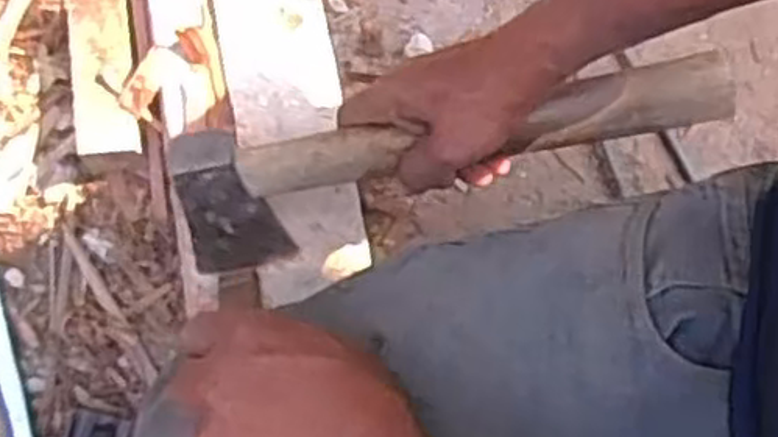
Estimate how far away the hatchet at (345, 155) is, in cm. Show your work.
Edge pixels: (179, 204), (733, 111)
Physical size ≈ 33.2 cm
Size in pixels = √((733 - 179)² + (204 - 111)²) = 562 px
Focal length ≈ 1000 px
Depth = focal length × physical size / size in pixels = 1000 × 33.2 / 562 = 59.1 cm
